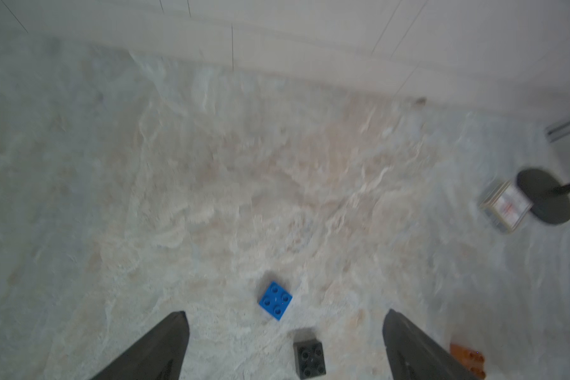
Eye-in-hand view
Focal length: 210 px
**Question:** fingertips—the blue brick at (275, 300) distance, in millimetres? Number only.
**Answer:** 171

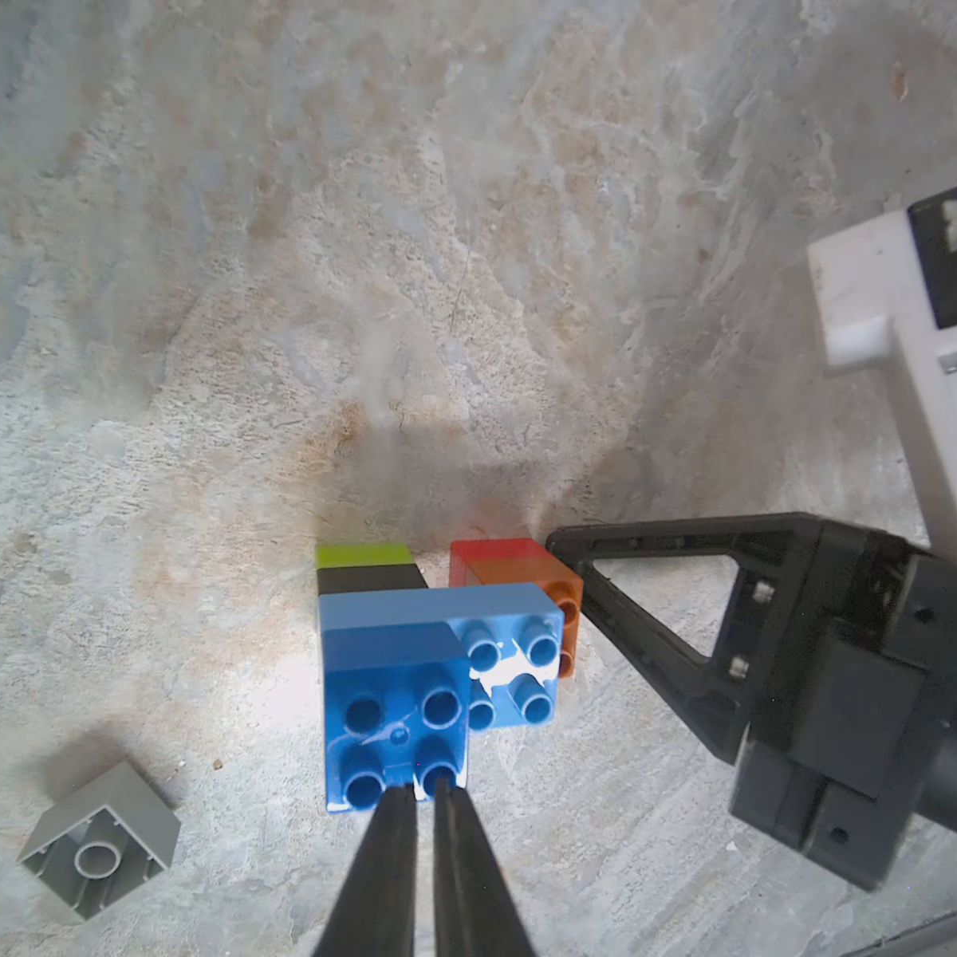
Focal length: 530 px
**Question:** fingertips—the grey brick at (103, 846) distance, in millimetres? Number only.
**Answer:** 132

